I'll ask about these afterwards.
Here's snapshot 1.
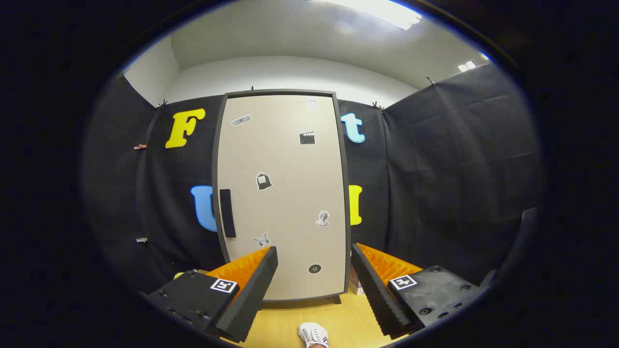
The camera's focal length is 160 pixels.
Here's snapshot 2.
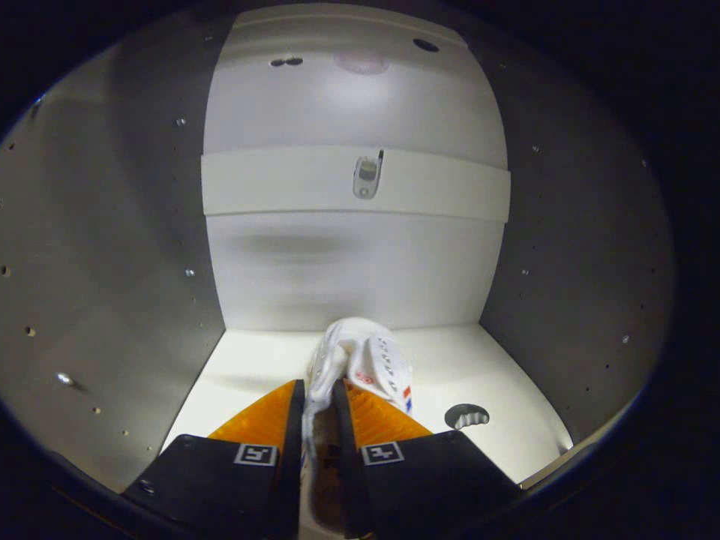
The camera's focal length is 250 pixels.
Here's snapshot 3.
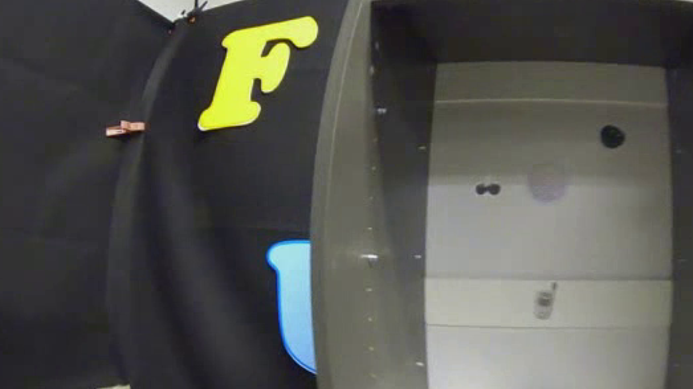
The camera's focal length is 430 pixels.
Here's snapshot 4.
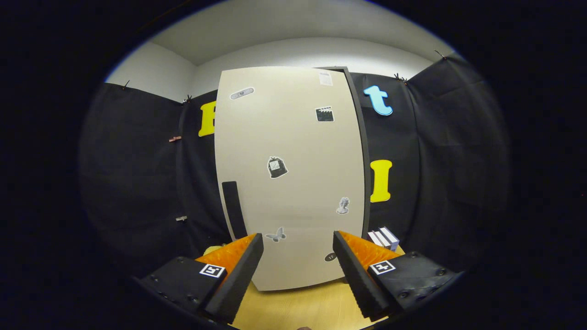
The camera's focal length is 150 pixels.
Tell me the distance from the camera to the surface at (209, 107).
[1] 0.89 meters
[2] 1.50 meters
[1] 0.89 meters
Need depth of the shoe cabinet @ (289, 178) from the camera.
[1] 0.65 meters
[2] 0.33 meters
[2] 0.33 meters
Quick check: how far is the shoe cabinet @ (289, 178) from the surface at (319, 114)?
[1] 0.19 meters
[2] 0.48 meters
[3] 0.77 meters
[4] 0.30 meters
[1] 0.19 meters
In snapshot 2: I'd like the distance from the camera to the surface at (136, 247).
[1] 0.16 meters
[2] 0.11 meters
[2] 0.11 meters
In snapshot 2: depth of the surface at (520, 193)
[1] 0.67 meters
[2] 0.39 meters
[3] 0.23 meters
[3] 0.23 meters
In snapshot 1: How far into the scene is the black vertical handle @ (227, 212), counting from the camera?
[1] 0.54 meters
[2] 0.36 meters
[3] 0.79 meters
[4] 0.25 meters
[2] 0.36 meters
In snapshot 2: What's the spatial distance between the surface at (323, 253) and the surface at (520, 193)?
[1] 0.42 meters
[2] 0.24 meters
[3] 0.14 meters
[2] 0.24 meters
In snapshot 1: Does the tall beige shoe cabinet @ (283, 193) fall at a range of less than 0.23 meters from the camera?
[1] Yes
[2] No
[2] No
